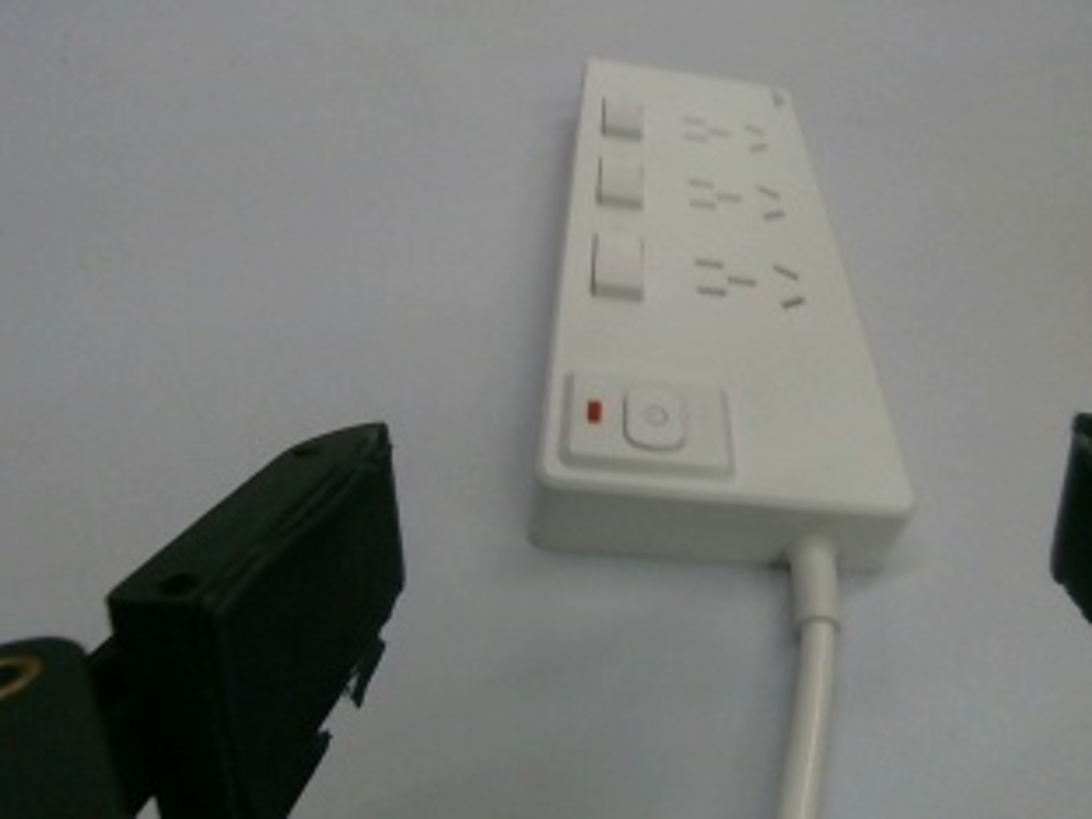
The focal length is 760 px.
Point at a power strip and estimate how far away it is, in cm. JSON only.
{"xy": [722, 453], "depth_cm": 16.9}
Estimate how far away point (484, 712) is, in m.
0.146
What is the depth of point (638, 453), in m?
0.165
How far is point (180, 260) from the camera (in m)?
0.218
